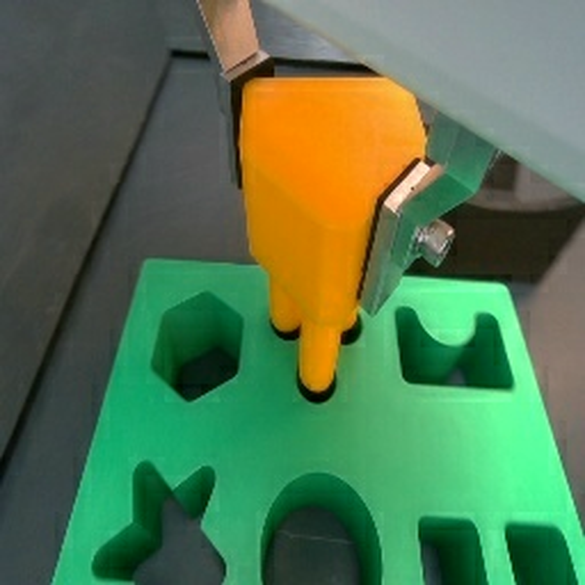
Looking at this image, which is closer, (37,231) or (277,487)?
(277,487)

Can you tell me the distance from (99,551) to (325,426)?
11.0 cm

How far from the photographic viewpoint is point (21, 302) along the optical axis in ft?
0.779

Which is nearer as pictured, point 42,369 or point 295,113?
point 295,113

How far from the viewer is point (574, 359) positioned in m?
0.258

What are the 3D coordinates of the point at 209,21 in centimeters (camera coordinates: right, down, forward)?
(-2.7, -7.3, 12.7)

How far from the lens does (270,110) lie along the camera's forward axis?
0.425ft

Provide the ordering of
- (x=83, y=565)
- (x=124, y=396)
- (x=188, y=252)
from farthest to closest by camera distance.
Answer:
(x=188, y=252) > (x=124, y=396) > (x=83, y=565)

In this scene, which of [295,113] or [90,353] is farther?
[90,353]

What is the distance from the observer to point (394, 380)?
7.55 inches

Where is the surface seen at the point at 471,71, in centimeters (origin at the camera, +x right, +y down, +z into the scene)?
(3.2, -2.9, 6.1)

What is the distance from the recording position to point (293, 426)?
0.588 feet

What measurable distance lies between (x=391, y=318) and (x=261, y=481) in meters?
0.101

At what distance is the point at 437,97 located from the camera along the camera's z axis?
0.068 meters

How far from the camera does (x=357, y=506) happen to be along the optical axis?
0.173 metres

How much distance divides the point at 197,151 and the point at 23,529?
0.265m

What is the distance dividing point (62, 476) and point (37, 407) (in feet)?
0.142

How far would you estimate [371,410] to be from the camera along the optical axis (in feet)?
0.603

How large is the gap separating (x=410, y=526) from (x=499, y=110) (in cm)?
14.3

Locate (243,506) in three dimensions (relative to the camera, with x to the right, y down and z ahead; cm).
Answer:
(-1.9, 7.2, 16.2)

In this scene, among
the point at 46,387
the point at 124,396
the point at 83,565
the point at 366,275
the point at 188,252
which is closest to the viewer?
the point at 366,275

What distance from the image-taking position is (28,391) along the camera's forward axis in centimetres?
23.0

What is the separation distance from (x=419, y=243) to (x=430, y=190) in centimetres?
1.6
